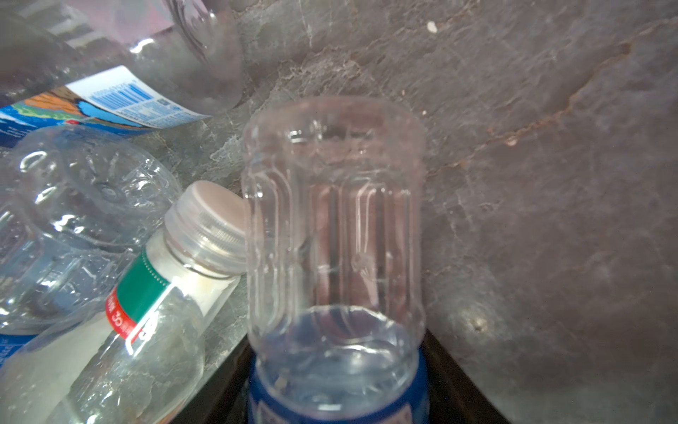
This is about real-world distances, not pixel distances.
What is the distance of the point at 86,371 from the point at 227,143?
4.26 inches

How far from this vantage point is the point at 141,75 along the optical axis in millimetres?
89

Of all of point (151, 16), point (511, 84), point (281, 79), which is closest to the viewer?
point (151, 16)

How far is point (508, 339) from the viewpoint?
10.7 centimetres

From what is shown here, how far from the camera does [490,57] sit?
11.2 centimetres

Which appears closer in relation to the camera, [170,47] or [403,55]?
[170,47]

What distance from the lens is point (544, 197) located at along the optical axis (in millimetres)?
106

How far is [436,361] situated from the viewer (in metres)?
0.074

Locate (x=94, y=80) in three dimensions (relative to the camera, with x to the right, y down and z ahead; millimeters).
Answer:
(-91, -45, 90)

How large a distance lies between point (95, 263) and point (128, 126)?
62mm

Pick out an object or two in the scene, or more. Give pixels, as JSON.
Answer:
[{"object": "blue label", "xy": [339, 413]}]

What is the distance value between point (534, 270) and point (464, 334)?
0.041 m

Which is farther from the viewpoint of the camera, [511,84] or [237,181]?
[237,181]

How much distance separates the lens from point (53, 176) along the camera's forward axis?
0.293 feet

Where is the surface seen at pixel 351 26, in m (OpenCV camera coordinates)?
(0.009, -0.089, 0.127)

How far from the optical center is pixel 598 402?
99 millimetres

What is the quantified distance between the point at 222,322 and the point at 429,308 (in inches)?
4.44

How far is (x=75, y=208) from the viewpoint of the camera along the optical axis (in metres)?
0.093
